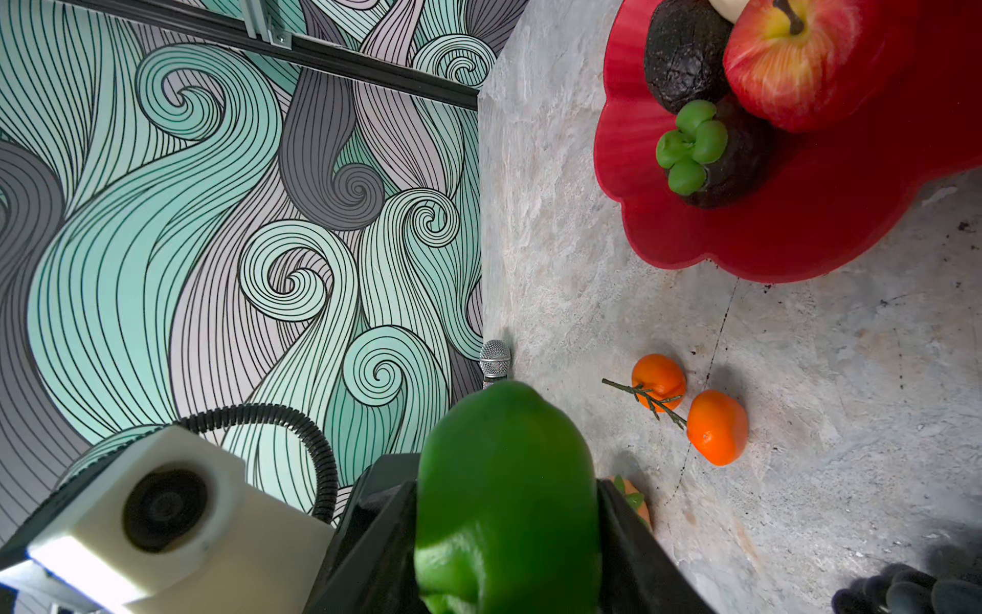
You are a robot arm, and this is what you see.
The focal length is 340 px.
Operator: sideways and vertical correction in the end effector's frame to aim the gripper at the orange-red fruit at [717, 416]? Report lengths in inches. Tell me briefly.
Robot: It's 5.3 in right and 2.8 in down.
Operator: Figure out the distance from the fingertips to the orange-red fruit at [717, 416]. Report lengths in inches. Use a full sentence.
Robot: From the fingertips, the distance to the orange-red fruit at [717, 416] comes to 7.2 in.
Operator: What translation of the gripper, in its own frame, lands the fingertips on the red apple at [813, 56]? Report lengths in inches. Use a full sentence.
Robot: The TCP reaches the red apple at [813, 56] after a tool-frame translation of 5.3 in right, 4.3 in up and 4.5 in forward.
